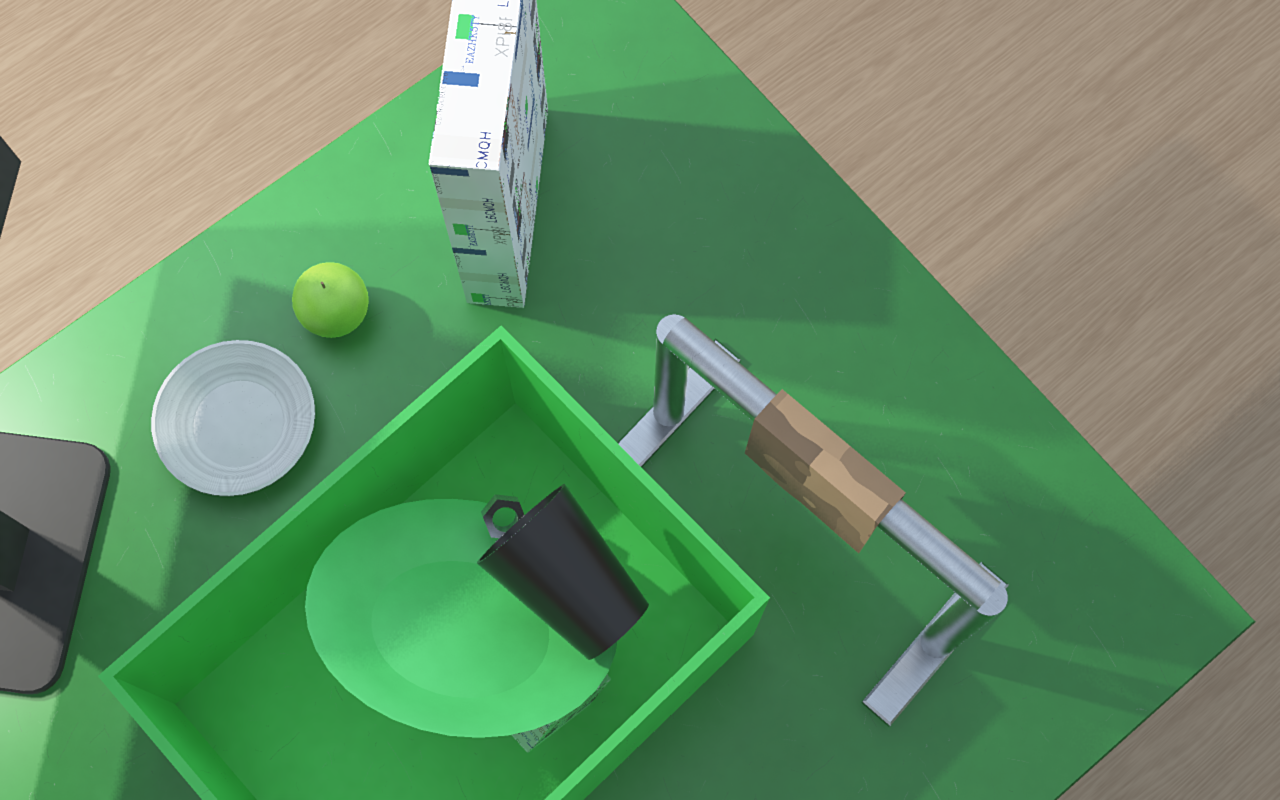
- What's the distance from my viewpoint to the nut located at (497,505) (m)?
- 1.29 metres.
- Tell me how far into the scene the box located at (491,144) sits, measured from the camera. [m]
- 1.18 metres.
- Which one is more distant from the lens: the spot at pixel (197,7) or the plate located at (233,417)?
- The spot at pixel (197,7).
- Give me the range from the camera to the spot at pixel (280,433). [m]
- 1.40 metres.
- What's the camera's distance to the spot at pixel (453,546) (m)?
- 1.30 metres.
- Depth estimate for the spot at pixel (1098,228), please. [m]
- 2.48 metres.
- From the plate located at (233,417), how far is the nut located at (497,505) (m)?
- 0.28 metres.
